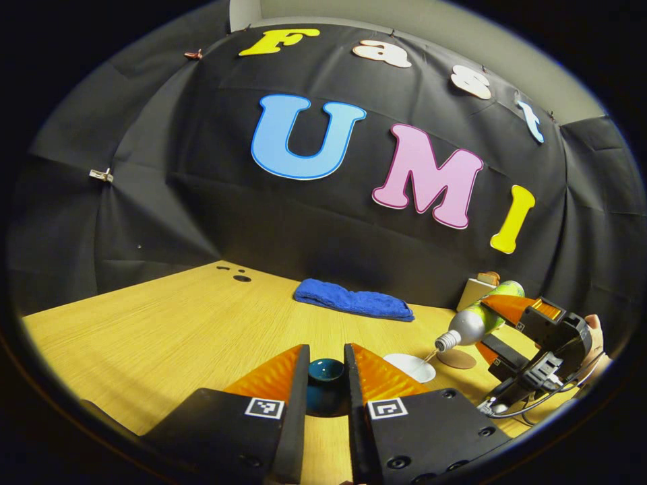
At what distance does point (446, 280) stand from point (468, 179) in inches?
17.47

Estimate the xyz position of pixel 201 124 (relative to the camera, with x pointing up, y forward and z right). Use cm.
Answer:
(45.9, 54.8, -41.9)

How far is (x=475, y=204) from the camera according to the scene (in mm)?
652

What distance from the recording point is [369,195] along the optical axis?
26.09 inches

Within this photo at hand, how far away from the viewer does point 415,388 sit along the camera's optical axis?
0.07 m

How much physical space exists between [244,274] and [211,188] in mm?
338

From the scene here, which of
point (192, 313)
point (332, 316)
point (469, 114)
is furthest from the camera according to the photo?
point (469, 114)

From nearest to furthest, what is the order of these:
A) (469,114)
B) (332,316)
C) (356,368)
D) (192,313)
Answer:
(356,368)
(192,313)
(332,316)
(469,114)

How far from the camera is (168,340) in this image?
8.16 inches

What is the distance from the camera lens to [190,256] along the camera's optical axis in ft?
2.18

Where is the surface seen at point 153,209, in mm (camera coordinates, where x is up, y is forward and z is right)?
(121, 525, -541)

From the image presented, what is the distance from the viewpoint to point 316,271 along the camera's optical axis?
28.99 inches

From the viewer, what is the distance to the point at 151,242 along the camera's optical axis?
54.0 centimetres

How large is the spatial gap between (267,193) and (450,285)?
0.77 m

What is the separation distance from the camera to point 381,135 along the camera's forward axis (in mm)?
613

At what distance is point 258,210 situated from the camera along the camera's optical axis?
68.0cm

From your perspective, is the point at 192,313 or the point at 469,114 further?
the point at 469,114

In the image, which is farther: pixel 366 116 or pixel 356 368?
pixel 366 116

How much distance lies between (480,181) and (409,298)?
0.58 m

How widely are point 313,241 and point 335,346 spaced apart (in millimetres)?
423

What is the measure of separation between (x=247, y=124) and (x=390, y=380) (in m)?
0.76

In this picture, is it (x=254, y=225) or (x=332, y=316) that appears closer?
(x=332, y=316)

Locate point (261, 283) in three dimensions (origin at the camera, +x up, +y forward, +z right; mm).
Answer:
(-139, 634, -190)
